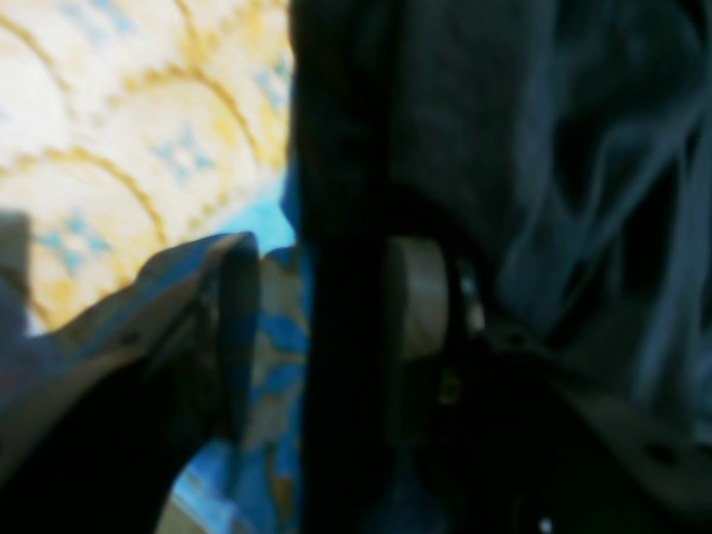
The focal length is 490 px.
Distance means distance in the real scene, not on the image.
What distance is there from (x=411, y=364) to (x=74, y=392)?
5.4 centimetres

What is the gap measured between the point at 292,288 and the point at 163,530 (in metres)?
0.064

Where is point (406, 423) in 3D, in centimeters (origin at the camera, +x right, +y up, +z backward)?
(1.0, -3.0, -9.3)

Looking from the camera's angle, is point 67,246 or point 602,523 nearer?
point 602,523

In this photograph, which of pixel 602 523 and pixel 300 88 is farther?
pixel 300 88

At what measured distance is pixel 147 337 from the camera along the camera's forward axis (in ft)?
0.257

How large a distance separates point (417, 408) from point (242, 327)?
0.127 ft

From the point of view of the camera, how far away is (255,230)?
0.373ft

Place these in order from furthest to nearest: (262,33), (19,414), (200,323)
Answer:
(262,33)
(200,323)
(19,414)

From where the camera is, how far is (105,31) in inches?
3.60

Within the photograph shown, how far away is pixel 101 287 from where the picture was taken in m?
0.096

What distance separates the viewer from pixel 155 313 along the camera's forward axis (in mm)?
84

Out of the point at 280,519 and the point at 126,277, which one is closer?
the point at 126,277

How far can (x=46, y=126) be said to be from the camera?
0.088m

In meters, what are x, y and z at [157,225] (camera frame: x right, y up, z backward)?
(-0.041, 0.008, -0.101)

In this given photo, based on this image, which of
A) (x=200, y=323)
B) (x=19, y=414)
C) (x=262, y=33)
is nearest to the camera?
(x=19, y=414)

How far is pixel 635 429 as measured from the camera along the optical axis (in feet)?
0.211

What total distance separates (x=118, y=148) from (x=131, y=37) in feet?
0.069

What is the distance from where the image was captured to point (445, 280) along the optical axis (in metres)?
0.092

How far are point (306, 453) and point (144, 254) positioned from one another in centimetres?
6.3

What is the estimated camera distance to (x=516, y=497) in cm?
7.8

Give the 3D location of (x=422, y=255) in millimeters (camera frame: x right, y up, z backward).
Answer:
(12, 2, -93)

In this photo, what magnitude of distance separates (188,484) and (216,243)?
0.190ft
